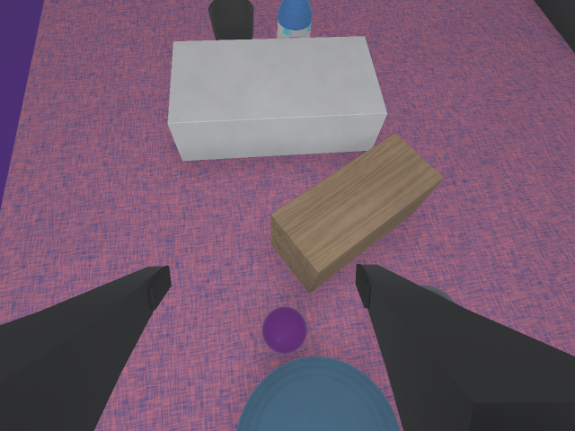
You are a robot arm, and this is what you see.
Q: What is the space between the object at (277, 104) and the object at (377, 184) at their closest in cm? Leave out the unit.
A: 3.7
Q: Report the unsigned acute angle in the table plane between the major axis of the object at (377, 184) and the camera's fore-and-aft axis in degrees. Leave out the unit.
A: 48
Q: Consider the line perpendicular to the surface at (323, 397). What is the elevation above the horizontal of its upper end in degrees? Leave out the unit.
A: 90
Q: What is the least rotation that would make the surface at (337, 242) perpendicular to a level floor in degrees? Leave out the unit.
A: 90
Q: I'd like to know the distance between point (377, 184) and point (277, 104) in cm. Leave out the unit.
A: 15.5
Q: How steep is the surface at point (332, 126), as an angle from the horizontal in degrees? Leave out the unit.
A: 90
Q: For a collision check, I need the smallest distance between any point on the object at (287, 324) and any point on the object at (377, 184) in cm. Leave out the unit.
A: 2.8
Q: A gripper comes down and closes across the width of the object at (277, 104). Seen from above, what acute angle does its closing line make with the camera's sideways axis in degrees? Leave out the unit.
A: 79
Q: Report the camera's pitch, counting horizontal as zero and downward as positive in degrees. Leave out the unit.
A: 64
